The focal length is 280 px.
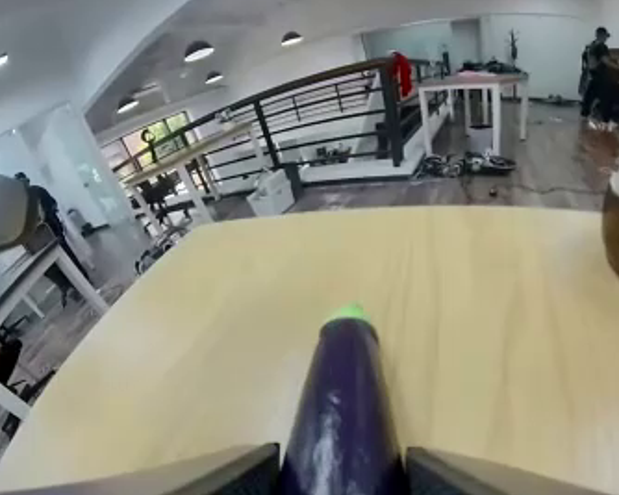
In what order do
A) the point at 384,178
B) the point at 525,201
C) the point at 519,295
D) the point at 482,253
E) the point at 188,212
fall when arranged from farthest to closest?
the point at 188,212
the point at 384,178
the point at 525,201
the point at 482,253
the point at 519,295

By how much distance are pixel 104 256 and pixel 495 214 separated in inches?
188.90

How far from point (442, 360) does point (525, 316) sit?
61 mm

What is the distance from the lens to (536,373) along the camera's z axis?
0.341 ft

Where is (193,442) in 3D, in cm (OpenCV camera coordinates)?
(-7.3, 11.1, 13.6)

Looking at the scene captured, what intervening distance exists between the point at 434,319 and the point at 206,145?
8.448 ft

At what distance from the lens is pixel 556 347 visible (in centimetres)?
11.0

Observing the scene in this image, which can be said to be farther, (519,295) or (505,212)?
(505,212)

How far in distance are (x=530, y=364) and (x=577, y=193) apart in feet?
7.88

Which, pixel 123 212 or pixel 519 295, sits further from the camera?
pixel 123 212

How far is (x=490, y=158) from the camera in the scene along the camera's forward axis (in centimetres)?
210.2

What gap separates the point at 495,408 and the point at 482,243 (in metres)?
0.14

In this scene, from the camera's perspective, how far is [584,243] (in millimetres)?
161

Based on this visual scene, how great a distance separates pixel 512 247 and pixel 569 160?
3.17 metres

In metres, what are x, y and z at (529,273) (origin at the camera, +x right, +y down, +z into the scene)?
(0.150, 0.011, 0.159)

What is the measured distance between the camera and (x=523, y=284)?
15.3 centimetres

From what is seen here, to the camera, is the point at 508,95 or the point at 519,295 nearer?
the point at 519,295

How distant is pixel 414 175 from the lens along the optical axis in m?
2.37

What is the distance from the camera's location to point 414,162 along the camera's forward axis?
2.51 meters

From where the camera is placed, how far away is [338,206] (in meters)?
2.31

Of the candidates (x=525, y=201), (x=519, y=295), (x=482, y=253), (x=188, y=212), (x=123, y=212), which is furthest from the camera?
(x=123, y=212)

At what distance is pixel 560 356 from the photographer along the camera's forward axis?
10.5 centimetres

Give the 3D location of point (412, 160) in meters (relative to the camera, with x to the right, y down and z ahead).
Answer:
(0.943, -0.850, 2.560)
